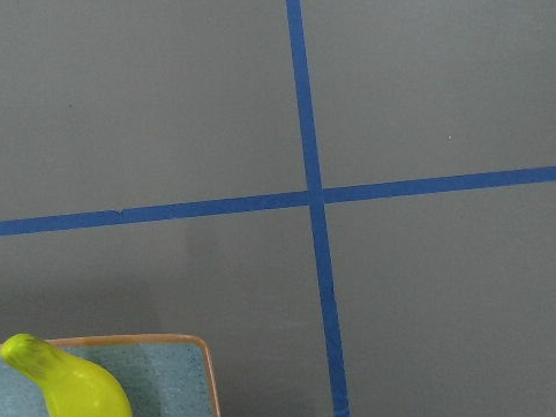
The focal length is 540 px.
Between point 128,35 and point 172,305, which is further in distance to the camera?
point 128,35

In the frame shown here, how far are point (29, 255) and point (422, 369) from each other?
27.2 centimetres

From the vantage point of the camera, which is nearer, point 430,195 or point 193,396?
point 193,396

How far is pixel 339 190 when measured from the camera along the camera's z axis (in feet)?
1.209

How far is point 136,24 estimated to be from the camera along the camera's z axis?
381 mm

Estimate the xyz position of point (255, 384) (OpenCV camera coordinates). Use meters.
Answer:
(-0.015, 0.113, 0.351)

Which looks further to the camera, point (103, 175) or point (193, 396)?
point (103, 175)

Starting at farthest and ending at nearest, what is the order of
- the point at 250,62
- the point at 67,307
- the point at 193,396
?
the point at 250,62 > the point at 67,307 > the point at 193,396

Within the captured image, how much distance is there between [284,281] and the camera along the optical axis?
360 mm

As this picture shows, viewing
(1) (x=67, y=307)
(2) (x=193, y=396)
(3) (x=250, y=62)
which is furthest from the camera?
(3) (x=250, y=62)

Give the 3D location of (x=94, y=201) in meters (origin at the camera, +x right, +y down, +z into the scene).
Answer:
(-0.127, -0.005, 0.364)

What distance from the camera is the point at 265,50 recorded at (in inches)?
14.97

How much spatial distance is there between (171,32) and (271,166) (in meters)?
0.123

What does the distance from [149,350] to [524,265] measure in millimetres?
247

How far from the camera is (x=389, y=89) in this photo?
378 millimetres

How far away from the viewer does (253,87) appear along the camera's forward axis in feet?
1.235

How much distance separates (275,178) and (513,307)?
0.178 m

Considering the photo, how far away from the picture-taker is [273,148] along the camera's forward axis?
371mm

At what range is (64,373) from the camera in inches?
10.55

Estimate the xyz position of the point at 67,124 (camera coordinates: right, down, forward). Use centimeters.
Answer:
(-14.9, -6.0, 37.1)

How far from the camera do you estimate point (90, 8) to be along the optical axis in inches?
15.06

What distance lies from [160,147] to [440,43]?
21.2cm

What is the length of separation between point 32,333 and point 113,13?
23.2 cm
